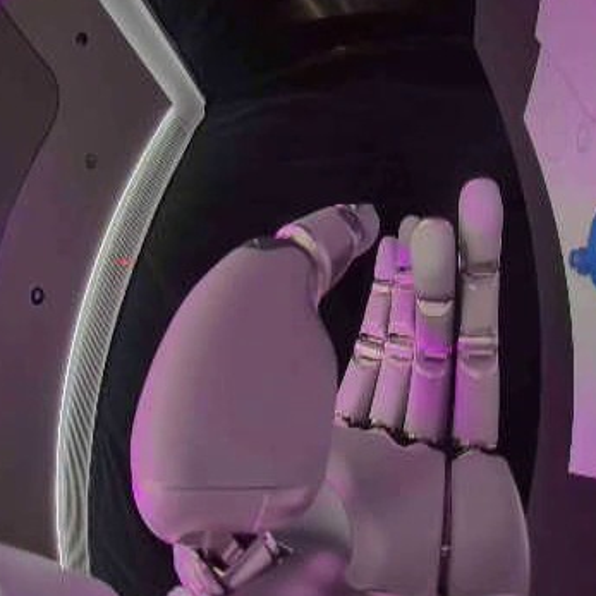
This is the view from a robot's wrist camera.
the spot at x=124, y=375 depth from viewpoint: 1137mm
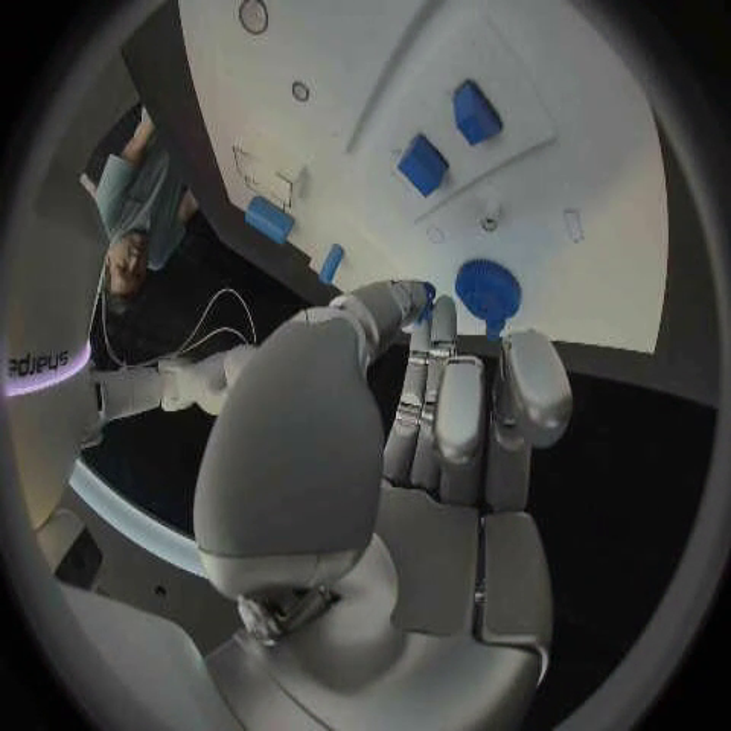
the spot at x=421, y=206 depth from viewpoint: 133mm
